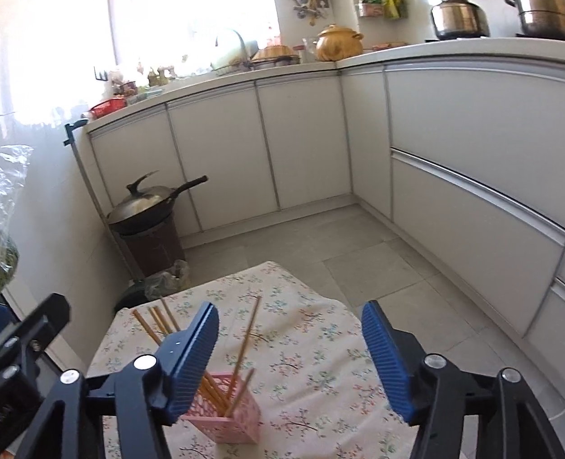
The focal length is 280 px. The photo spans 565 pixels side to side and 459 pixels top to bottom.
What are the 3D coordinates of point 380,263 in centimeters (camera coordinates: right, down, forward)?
(38.4, 13.4, 103.9)

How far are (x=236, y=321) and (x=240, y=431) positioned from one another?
0.265m

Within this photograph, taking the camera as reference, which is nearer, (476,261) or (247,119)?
(476,261)

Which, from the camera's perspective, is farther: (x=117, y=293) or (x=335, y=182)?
(x=335, y=182)

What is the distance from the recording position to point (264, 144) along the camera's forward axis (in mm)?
1244

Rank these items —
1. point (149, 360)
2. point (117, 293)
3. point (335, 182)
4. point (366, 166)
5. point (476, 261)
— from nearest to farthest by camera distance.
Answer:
1. point (149, 360)
2. point (476, 261)
3. point (117, 293)
4. point (366, 166)
5. point (335, 182)

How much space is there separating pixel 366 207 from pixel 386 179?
1.120 ft

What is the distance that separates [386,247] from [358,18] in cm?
131.1

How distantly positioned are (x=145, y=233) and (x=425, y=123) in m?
1.059

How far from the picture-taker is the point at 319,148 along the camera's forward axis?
1313 millimetres

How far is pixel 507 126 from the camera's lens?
435 millimetres

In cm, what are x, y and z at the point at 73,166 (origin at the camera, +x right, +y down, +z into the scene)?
(-83.7, -25.9, 85.7)

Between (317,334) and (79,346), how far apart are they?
73.6 centimetres

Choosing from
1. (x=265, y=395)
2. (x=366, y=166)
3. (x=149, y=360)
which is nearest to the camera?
(x=149, y=360)

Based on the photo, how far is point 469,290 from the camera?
752 millimetres

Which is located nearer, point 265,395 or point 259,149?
point 265,395

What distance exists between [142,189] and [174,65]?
925 mm

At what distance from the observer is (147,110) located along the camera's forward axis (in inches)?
41.02

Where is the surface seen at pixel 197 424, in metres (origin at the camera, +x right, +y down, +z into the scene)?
(-0.111, 0.248, 0.279)

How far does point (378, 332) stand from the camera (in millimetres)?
99

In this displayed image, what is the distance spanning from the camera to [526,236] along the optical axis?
0.454 meters

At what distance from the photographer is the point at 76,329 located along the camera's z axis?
65.5cm

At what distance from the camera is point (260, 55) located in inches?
48.96
